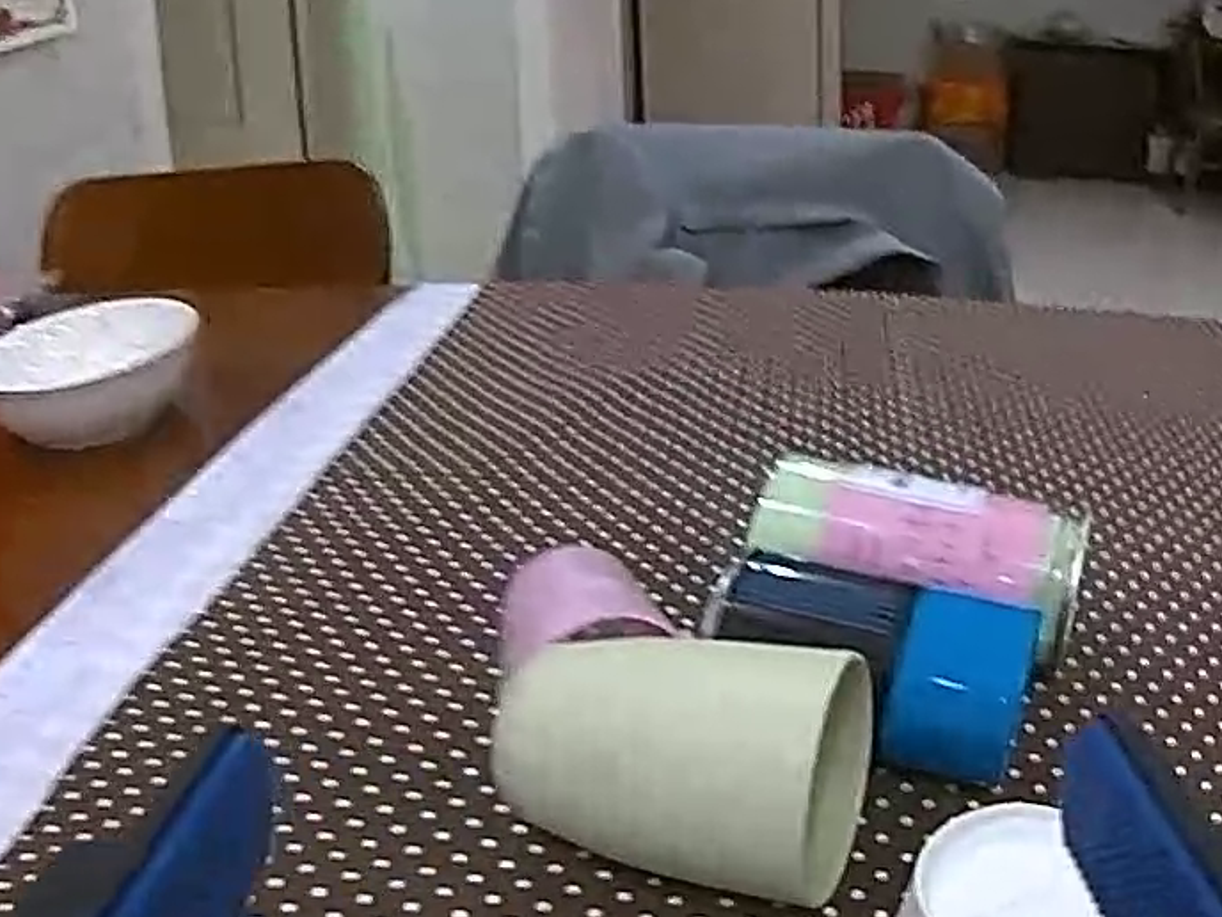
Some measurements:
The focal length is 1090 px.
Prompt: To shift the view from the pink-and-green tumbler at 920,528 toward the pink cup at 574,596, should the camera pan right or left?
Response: Left

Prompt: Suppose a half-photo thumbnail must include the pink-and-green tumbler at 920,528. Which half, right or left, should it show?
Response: Right

